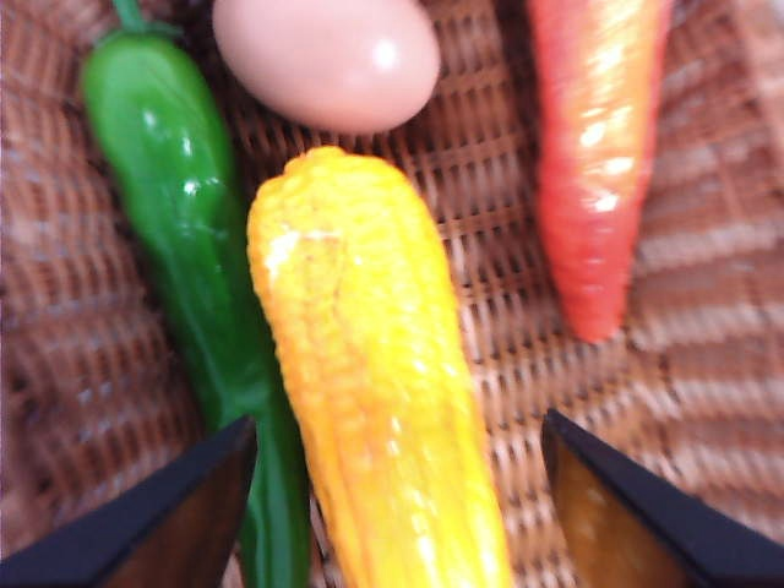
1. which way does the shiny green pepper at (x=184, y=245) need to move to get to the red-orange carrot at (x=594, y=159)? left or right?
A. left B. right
B
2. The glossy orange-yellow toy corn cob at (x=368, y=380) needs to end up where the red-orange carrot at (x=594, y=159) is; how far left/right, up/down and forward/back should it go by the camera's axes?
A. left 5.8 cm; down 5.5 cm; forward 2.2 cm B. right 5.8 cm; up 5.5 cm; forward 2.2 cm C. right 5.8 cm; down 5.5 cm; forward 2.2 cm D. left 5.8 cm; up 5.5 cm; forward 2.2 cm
B
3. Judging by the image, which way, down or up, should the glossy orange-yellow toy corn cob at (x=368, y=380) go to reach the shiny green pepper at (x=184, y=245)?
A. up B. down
A
